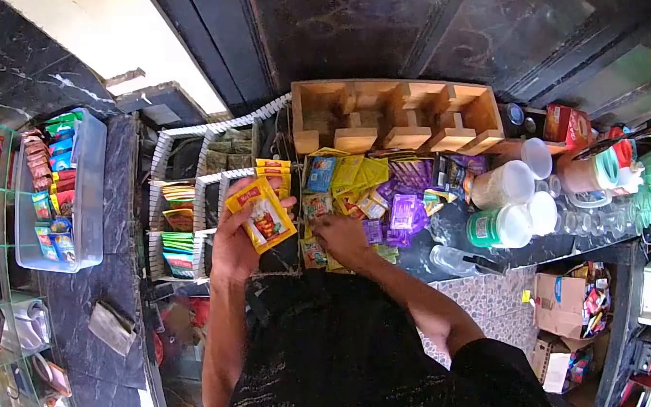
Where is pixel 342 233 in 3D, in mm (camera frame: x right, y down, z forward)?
(32, 58, 567)

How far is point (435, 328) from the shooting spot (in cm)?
42.8

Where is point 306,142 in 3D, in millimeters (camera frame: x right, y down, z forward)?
(-36, -117, 562)

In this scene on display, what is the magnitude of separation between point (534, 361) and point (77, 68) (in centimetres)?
244.4

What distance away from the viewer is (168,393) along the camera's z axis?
845 millimetres

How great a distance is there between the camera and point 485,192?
633 mm

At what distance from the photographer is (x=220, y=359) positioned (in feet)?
1.271

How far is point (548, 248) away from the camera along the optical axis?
2.285 ft

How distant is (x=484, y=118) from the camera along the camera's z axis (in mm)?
596

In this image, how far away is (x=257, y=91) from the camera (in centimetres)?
59.5

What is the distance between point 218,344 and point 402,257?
0.449 metres

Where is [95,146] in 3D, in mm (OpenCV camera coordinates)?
(-466, -122, 461)

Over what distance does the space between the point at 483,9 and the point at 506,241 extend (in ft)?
1.656

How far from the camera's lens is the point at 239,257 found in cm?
42.6

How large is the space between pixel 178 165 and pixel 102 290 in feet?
1.174

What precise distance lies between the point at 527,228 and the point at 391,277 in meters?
0.344

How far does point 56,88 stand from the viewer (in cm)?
35.2

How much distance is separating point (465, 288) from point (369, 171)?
1141 mm
